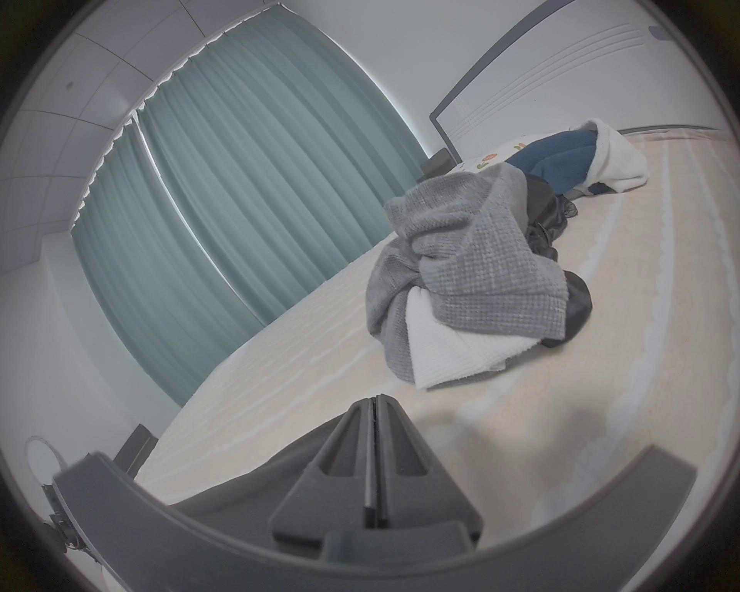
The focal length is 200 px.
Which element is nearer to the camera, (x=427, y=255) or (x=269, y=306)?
(x=427, y=255)

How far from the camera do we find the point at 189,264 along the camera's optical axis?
3.844 ft

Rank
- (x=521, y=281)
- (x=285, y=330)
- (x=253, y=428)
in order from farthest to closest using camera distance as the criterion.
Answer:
(x=285, y=330)
(x=253, y=428)
(x=521, y=281)

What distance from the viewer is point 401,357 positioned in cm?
17.1

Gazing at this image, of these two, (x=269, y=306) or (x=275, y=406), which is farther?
(x=269, y=306)

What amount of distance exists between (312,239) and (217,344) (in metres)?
1.165

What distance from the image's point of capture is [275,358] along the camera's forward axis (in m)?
0.469

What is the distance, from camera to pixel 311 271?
1.331 m

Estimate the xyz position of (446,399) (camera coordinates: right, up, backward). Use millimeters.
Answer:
(57, -76, -132)

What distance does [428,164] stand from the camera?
1201 millimetres

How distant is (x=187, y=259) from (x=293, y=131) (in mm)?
1179

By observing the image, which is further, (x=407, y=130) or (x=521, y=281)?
(x=407, y=130)

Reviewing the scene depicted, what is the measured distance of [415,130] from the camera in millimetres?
1179

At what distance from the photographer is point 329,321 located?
44.6 cm

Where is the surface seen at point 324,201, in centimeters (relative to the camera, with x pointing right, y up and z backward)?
(-29.2, 61.5, -122.3)

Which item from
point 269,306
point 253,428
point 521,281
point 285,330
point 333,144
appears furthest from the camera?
point 269,306

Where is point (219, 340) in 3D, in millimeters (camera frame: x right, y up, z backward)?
(-1210, -366, -1368)

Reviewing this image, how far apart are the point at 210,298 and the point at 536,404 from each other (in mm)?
1755

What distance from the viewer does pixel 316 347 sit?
368mm

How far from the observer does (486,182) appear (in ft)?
0.476

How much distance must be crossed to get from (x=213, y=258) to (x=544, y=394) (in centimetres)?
167.3

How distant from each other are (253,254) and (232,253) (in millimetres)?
157

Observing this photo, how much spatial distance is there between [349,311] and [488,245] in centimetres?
34.2
